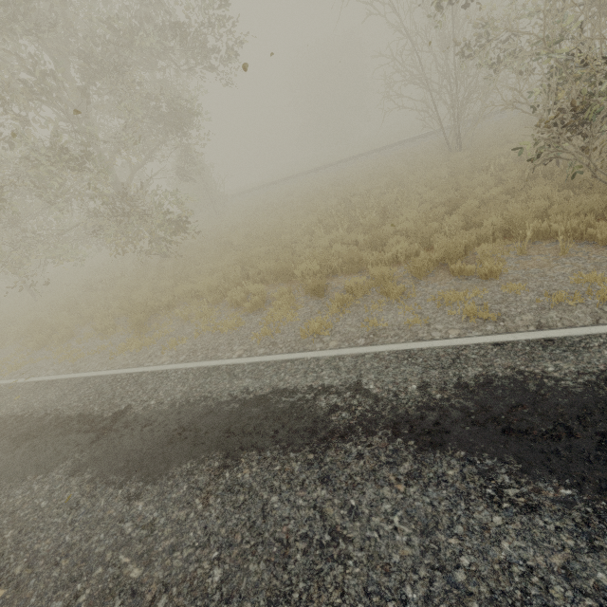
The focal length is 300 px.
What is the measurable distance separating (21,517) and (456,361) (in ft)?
19.7

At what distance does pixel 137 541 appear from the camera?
3.16 meters

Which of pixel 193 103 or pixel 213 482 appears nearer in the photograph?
pixel 213 482

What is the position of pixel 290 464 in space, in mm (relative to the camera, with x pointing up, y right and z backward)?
(-1810, -144, -3418)

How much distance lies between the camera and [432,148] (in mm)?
20766

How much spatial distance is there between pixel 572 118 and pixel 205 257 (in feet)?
41.2

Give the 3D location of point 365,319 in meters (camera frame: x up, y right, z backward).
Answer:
(-0.30, 1.19, -5.83)

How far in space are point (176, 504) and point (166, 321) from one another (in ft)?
21.1

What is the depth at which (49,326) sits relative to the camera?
11141mm

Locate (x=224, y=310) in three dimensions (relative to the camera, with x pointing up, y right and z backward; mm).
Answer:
(-196, -2187, -8383)

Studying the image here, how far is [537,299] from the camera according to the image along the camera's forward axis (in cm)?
487

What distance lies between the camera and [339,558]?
8.27 feet

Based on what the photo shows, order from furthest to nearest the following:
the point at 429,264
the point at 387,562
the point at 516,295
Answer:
the point at 429,264 > the point at 516,295 > the point at 387,562

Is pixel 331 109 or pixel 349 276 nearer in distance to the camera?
pixel 349 276

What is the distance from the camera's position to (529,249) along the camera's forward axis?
635 cm

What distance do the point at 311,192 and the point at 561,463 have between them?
2090 centimetres

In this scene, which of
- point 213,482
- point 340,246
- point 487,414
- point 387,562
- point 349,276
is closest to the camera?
point 387,562

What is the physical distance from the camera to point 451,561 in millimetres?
2291

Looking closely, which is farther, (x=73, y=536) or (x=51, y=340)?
(x=51, y=340)

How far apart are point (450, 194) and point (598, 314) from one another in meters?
7.64

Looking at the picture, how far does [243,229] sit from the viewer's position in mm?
16016
